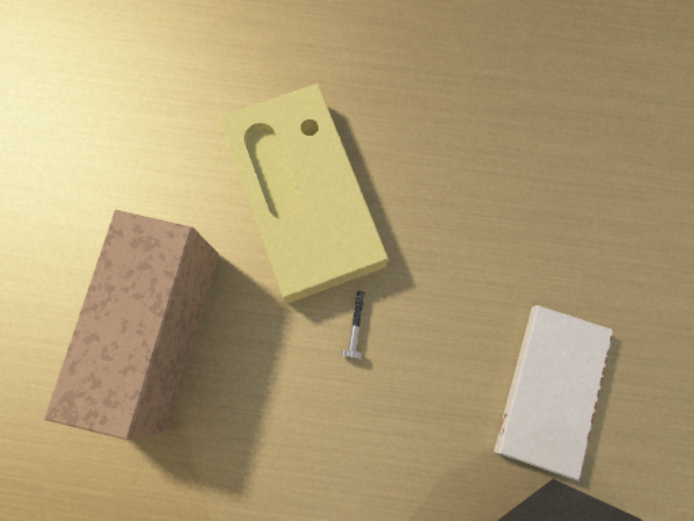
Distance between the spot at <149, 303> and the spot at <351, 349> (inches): 4
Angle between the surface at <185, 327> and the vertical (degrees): 0
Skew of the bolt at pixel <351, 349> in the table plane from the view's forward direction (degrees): 8
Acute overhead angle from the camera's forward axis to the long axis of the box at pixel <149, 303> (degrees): 12
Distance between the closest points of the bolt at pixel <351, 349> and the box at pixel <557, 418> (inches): 3
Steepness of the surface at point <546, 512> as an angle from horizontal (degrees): 90
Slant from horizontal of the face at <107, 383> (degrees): 0
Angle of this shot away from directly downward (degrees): 12
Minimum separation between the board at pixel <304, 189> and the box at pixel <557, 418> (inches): 3
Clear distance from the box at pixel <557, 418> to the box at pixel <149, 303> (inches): 6
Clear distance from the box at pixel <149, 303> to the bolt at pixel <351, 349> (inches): 3
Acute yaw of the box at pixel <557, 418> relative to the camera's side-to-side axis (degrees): 71
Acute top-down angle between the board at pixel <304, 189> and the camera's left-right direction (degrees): 69
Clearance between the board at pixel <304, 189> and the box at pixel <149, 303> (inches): 1
